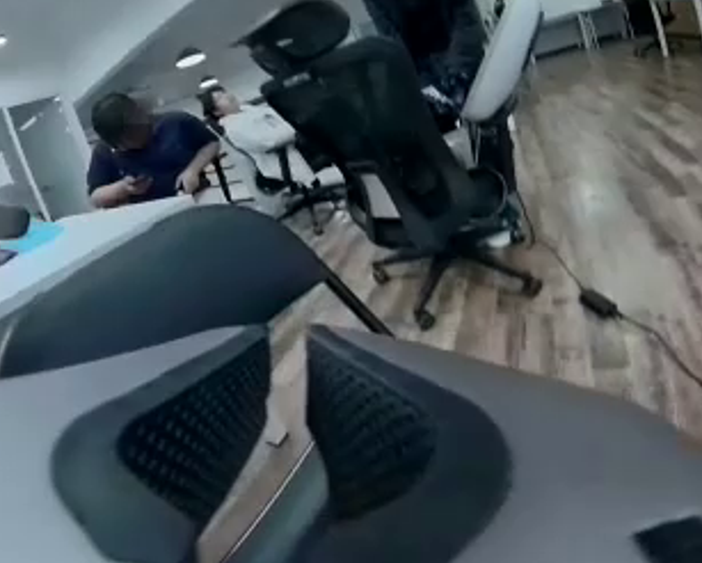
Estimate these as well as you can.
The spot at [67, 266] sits 45.3 centimetres from the camera.
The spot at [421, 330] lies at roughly 128.2 centimetres from the camera.
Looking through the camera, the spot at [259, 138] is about 196.7 centimetres away.
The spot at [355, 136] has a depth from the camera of 89.5 centimetres.
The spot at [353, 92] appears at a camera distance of 74.9 centimetres.
